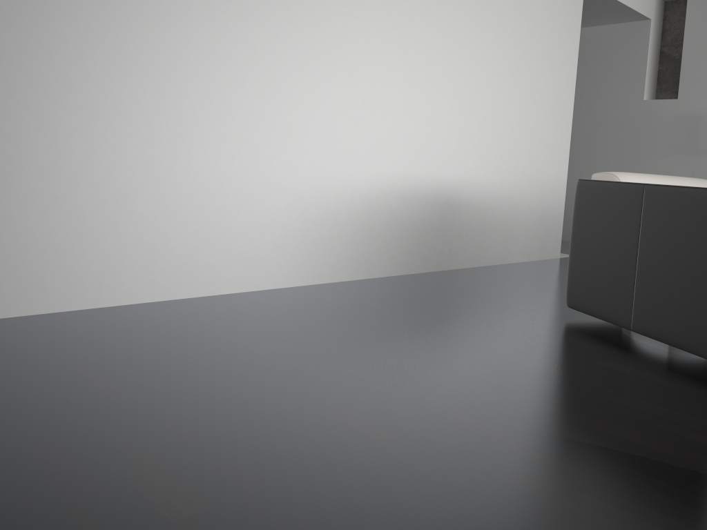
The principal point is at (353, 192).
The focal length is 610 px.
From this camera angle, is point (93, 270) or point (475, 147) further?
point (475, 147)

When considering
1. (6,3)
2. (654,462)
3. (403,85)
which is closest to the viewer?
(654,462)

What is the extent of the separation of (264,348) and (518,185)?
9.60ft

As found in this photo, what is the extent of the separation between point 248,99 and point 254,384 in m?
1.48

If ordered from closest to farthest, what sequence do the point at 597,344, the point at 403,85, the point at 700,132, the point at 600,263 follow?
the point at 597,344 → the point at 600,263 → the point at 403,85 → the point at 700,132

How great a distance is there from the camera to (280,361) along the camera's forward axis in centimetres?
196

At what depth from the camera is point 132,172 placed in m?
2.49

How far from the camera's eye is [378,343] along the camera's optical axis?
224 cm

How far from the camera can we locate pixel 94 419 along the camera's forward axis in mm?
1443

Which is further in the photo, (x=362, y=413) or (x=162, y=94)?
(x=162, y=94)

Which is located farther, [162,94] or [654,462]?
[162,94]

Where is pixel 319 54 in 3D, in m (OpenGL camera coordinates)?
(-0.17, 0.71, -3.11)

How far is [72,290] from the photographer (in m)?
2.36

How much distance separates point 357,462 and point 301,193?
6.19 feet

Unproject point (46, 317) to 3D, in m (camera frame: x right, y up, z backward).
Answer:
(-1.14, -0.47, -2.25)

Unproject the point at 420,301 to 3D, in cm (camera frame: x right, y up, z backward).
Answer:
(33, -54, -300)

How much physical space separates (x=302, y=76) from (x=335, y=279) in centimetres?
110

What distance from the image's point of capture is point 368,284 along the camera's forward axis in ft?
10.9

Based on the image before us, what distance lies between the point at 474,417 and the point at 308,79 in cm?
194

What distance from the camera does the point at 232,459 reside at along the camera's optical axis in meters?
1.30

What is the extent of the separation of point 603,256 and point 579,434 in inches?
49.6

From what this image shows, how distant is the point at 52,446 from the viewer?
131 centimetres

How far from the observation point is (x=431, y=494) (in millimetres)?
1223
